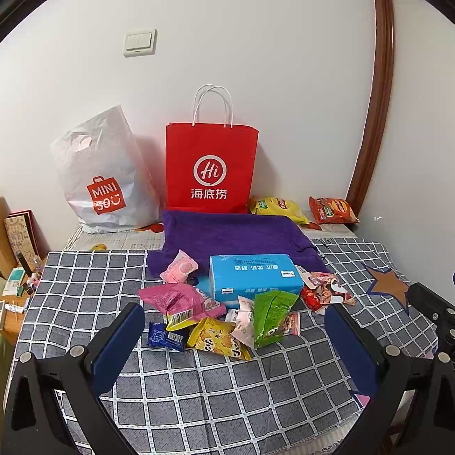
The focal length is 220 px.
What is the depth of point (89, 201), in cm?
45.4
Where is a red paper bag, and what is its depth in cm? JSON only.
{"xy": [208, 158], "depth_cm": 51.0}
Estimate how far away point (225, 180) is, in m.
0.55
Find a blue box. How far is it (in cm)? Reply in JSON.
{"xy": [247, 275], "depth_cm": 35.6}
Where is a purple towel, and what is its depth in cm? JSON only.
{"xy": [203, 236], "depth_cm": 53.5}
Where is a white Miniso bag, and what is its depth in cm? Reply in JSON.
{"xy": [103, 174], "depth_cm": 41.8}
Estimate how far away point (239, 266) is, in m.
0.37
